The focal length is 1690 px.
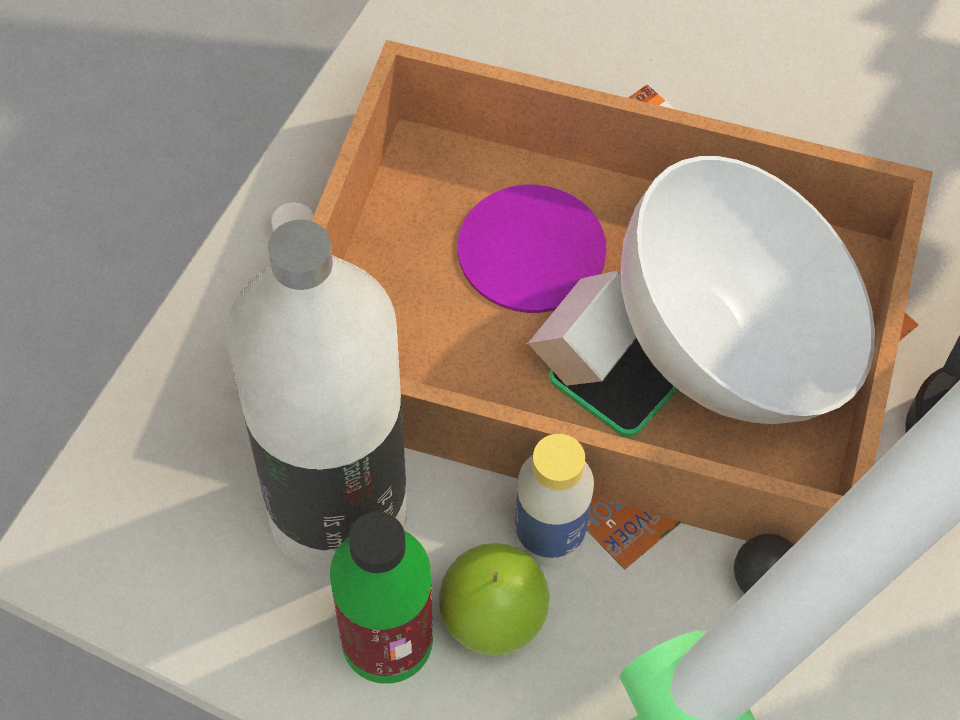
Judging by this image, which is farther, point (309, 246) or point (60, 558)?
point (60, 558)

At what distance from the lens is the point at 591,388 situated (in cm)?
111.2

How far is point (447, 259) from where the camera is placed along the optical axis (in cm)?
116.8

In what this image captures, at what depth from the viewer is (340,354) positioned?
844 millimetres

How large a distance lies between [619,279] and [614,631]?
22.2 cm

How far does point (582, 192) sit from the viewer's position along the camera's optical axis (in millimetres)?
1197

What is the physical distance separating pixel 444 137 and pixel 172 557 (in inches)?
14.34

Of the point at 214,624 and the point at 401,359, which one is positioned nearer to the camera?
the point at 214,624

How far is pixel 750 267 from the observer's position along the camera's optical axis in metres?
1.135

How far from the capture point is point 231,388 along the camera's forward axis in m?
1.121

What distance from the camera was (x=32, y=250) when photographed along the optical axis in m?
2.067

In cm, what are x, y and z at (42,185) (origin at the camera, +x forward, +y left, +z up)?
(211.4, 54.6, 21.8)

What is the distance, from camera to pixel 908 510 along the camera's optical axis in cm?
69.4

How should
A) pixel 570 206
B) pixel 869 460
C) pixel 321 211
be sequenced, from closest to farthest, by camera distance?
pixel 869 460 → pixel 321 211 → pixel 570 206

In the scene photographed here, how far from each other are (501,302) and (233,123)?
110.0 centimetres

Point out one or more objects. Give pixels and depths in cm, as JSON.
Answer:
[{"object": "bowl", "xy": [745, 294], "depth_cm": 113.4}]

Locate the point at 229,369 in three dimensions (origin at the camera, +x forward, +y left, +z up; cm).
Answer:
(112.8, 16.7, -0.6)

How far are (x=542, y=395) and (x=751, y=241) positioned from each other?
0.571 feet
